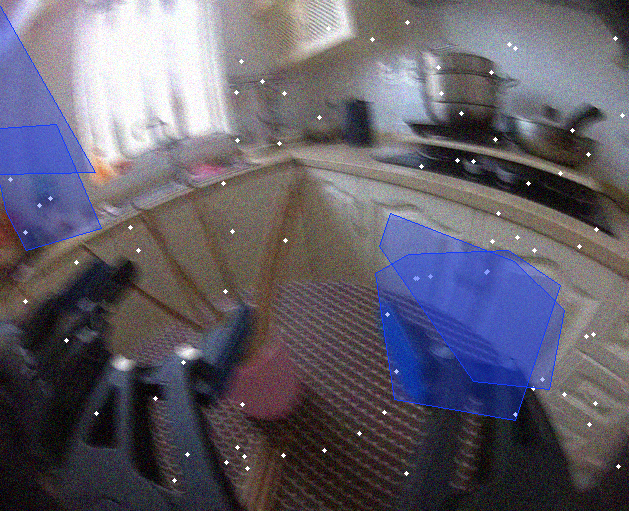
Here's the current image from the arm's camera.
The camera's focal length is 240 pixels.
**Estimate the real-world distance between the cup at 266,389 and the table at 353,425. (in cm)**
10.2 centimeters.

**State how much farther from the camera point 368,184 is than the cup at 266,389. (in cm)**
57.0 centimeters.

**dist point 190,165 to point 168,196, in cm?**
55.9 centimeters.

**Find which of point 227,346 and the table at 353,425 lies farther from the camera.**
The table at 353,425.

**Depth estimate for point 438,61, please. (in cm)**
51.4 centimeters.

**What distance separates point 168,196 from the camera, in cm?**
80.1 centimeters.

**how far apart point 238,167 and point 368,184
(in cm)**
58.4 centimeters.

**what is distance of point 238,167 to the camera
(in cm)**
99.7 centimeters.

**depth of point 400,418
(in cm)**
19.2 centimeters.

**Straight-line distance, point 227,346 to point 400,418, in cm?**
21.3 centimeters.

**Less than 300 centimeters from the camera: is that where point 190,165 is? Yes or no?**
Yes.

